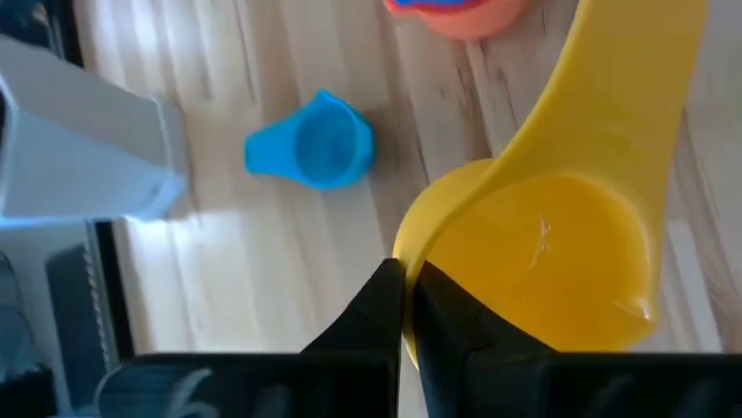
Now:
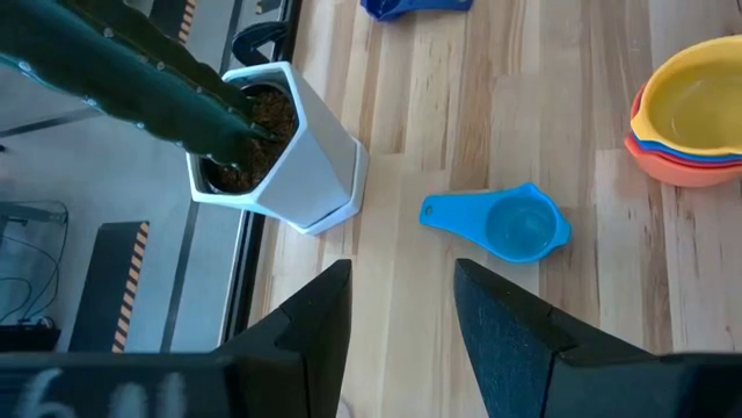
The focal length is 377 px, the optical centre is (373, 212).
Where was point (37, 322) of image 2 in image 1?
[25, 370]
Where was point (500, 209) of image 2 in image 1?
[307, 131]
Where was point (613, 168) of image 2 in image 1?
[416, 42]
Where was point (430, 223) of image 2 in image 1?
[254, 169]
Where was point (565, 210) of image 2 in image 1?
[378, 110]
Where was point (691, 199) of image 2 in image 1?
[498, 52]
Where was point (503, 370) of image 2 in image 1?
on the gripper
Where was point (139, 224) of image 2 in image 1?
[82, 246]
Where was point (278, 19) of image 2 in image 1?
out of view
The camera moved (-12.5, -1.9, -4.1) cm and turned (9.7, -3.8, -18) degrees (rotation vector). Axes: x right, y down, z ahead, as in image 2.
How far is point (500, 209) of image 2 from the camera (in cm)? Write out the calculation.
In image 1: (307, 131)
Lens distortion: small
Corrected for the turn = (307, 131) rotated by (-9.7, 3.8, 18) degrees = (351, 183)
Shift in x = 351 - 500 = -149 px
Pixels from centre = 351 - 373 = -22 px
Depth = (focal length * move right - pixels from centre * move ahead) / shift = (377 * (-12.5) - (-22) * (-4.1)) / (-149) = (-4712.5 - 90.2) / (-149) = -4802.7 / (-149) = 32.2 cm
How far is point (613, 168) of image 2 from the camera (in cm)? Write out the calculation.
In image 1: (416, 42)
Lens distortion: small
Corrected for the turn = (416, 42) rotated by (-9.7, 3.8, 18) degrees = (477, 135)
Shift in x = 477 - 613 = -136 px
Pixels from centre = 477 - 373 = 104 px
Depth = (focal length * move right - pixels from centre * move ahead) / shift = (377 * (-12.5) - 104 * (-4.1)) / (-136) = (-4712.5 - (-426.4)) / (-136) = -4286.1 / (-136) = 31.5 cm
